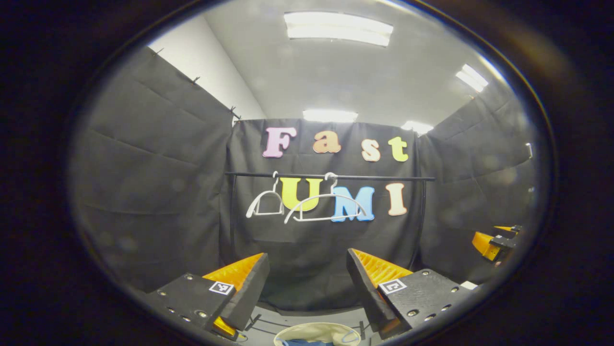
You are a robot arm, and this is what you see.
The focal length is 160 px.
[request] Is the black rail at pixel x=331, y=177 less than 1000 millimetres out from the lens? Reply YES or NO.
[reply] YES
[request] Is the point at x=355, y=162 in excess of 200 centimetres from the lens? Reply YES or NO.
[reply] NO
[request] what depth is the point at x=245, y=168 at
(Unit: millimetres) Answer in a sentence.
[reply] The z-distance from the camera to the point at x=245, y=168 is 1179 millimetres.
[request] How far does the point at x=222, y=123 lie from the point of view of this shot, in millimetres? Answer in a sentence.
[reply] The depth of the point at x=222, y=123 is 1179 millimetres.
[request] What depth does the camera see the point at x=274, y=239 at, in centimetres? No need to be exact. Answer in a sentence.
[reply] The range from the camera to the point at x=274, y=239 is 101 centimetres.
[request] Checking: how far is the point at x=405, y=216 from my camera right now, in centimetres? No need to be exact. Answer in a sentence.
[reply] The point at x=405, y=216 appears at a camera distance of 107 centimetres.
